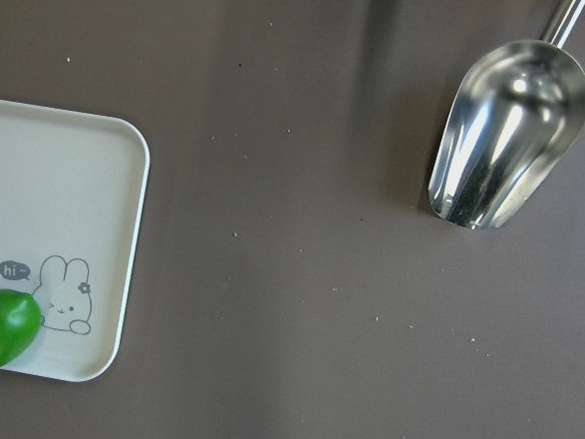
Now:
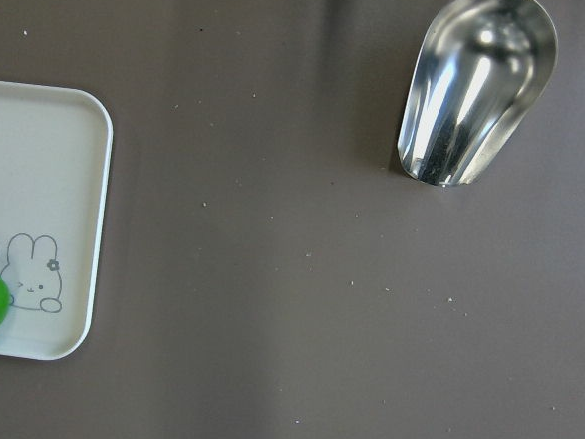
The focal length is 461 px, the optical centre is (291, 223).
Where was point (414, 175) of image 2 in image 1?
[442, 215]
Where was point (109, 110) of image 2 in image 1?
[146, 138]
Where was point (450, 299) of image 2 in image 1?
[473, 339]
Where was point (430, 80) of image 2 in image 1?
[463, 124]
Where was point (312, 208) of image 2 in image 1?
[341, 242]
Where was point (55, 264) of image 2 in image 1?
[86, 287]
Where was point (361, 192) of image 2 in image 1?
[389, 229]
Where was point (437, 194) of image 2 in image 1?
[464, 235]
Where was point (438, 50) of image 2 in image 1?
[473, 96]
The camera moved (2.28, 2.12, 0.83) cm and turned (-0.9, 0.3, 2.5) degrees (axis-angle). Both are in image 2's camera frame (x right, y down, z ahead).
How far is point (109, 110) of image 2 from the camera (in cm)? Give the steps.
Same point in image 1: (146, 138)
Lens distortion: small
Corrected for the turn = (146, 138) rotated by (0.9, -0.3, -2.5) degrees = (139, 137)
Parallax in x = 139 - 109 = 30 px
Pixels from centre = 139 - 291 = -152 px
Depth = (focal length × move right - pixels from centre × move ahead) / parallax = (461 × 2.28 - (-152) × 0.83) / 30 = (1051.08 - (-126.16)) / 30 = 1177.24 / 30 = 39.2 cm
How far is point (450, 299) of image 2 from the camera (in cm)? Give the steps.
Same point in image 1: (473, 339)
Lens distortion: small
Corrected for the turn = (473, 339) rotated by (0.9, -0.3, -2.5) degrees = (474, 323)
Parallax in x = 474 - 450 = 24 px
Pixels from centre = 474 - 291 = 183 px
Depth = (focal length × move right - pixels from centre × move ahead) / parallax = (461 × 2.28 - 183 × 0.83) / 24 = (1051.08 - 151.89) / 24 = 899.19 / 24 = 37.5 cm
